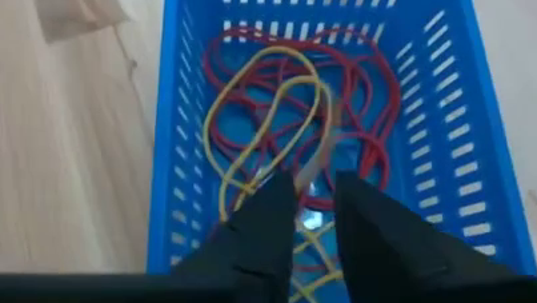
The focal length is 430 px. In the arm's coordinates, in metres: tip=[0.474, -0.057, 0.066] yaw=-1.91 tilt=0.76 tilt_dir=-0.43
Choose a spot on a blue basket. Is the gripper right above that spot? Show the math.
Blue basket: pixel (189, 98)
Going straight down, the gripper lands at: (281, 229)
Error right in the picture ~ -0.038 m
Error up in the picture ~ 0.042 m
Picture right, in the arm's axes = (cos(yaw), sin(yaw)) = (cos(-1.91), sin(-1.91)) = (-0.333, -0.943)
Picture up, in the arm's axes = (-sin(yaw), cos(yaw)) = (0.943, -0.333)
Move = error right * picture right + error up * picture up = -0.038 * (-0.333, -0.943) + 0.042 * (0.943, -0.333) = (0.052, 0.022) m
Target = tip + move = (0.474, -0.057) + (0.052, 0.022) = (0.526, -0.035) m
Length of the move = sqrt(0.052**2 + 0.022**2) = 0.056 m
Lined up (within 0.02 m)? 0.056 >= 0.02, so no
